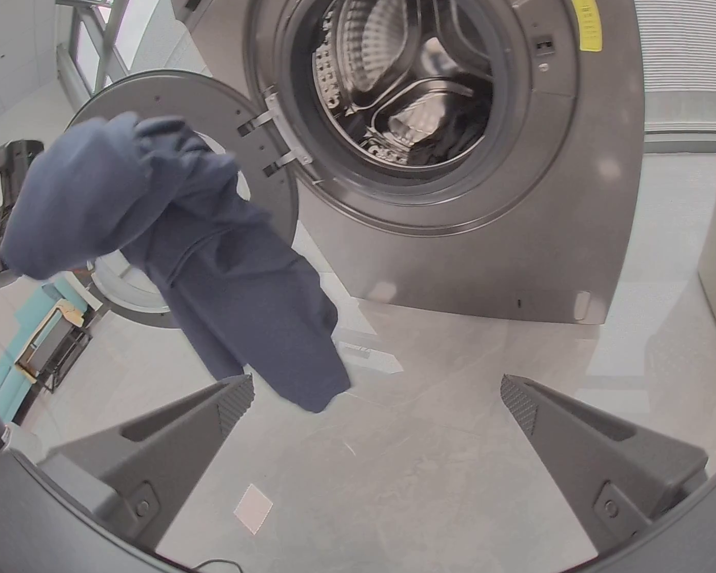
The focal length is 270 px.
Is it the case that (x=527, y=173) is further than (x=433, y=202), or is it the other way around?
(x=433, y=202)

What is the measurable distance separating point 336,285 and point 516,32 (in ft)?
2.47

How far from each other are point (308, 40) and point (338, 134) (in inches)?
6.61

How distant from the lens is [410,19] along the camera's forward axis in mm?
355

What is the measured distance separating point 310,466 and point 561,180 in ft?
2.04

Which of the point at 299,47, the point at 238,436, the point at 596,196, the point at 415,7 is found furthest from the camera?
the point at 238,436

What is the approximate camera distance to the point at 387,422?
19.01 inches

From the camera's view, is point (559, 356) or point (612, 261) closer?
point (612, 261)

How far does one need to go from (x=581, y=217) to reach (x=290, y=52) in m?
0.44

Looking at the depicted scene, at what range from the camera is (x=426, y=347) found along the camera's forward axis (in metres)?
0.56

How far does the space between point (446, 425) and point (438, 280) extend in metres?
0.26

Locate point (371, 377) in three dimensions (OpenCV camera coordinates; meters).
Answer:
(0.028, 0.195, 0.566)

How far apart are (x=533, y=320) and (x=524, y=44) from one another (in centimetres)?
44.9

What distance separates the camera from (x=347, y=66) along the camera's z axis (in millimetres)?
516

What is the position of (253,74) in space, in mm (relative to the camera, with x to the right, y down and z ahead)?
(-173, -328, 325)

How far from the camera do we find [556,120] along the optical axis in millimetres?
196

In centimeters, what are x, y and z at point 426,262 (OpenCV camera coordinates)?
(12.3, -4.1, 47.2)

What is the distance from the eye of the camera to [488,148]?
26.1cm

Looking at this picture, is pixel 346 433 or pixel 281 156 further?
pixel 346 433

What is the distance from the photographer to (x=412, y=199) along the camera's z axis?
1.239 ft

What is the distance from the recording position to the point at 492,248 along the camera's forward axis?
1.218 feet

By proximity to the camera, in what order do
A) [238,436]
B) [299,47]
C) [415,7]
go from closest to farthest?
[299,47] < [415,7] < [238,436]

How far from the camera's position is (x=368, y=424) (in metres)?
0.49
